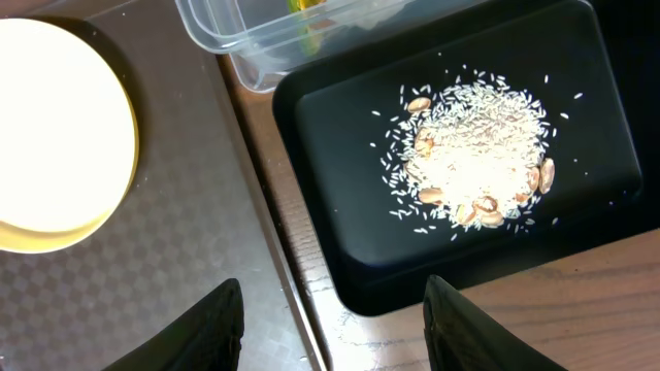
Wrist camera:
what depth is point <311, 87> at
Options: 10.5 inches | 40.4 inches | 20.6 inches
10.5 inches

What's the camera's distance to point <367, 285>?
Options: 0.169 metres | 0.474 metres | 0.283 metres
0.283 metres

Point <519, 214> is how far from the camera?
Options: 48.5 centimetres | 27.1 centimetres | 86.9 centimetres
27.1 centimetres

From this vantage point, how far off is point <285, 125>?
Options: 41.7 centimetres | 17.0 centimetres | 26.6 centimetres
26.6 centimetres

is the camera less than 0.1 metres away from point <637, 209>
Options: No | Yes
No

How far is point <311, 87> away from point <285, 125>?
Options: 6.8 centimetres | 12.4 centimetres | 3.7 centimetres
3.7 centimetres

